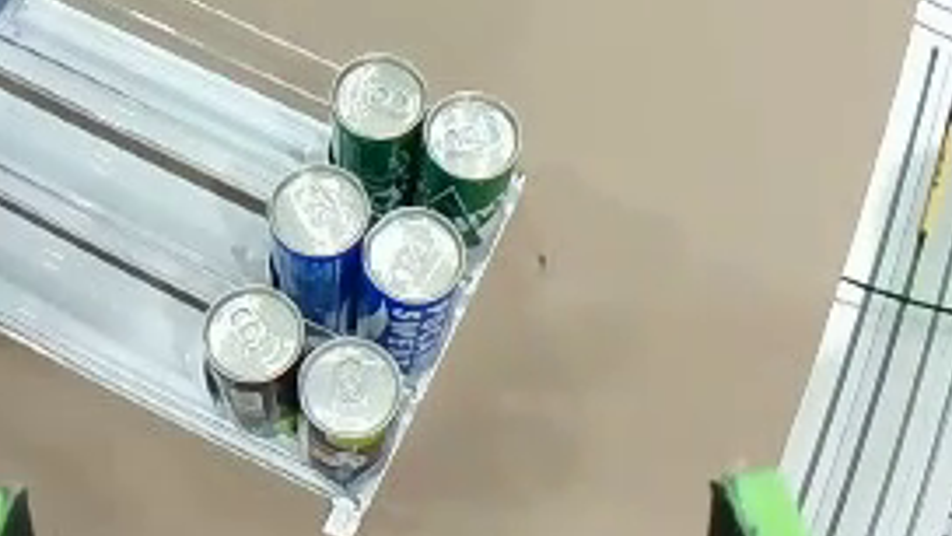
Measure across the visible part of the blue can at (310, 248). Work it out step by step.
Real size: about 4.4 cm
Opposite edges: (271, 248), (358, 248)
Size in the image = 358 - 271 = 87 px
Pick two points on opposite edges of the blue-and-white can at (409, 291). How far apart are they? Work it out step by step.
Real size: about 4.7 cm
Opposite edges: (361, 287), (455, 296)
Size in the image = sqrt((455 - 361)^2 + (296 - 287)^2) = 94 px
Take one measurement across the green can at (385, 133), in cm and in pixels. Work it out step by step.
Real size: about 4.6 cm
Opposite edges: (334, 133), (421, 133)
Size in the image = 421 - 334 = 87 px
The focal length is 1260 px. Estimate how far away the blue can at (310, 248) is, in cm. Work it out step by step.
Distance = focal length * real size / size in the image = 1260 * 4.4 / 87 = 63.7 cm
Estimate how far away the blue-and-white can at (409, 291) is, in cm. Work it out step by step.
Distance = focal length * real size / size in the image = 1260 * 4.7 / 94 = 63.0 cm
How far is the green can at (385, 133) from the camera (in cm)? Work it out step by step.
Distance = focal length * real size / size in the image = 1260 * 4.6 / 87 = 66.6 cm
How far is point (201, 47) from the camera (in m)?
0.843
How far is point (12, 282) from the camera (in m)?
0.755
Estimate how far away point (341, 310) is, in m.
0.695
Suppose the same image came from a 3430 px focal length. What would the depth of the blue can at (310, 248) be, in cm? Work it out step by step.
Distance = focal length * real size / size in the image = 3430 * 4.4 / 87 = 173.5 cm
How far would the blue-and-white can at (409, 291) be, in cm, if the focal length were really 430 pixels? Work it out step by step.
Distance = focal length * real size / size in the image = 430 * 4.7 / 94 = 21.5 cm
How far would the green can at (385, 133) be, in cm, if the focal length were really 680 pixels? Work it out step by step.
Distance = focal length * real size / size in the image = 680 * 4.6 / 87 = 36.0 cm
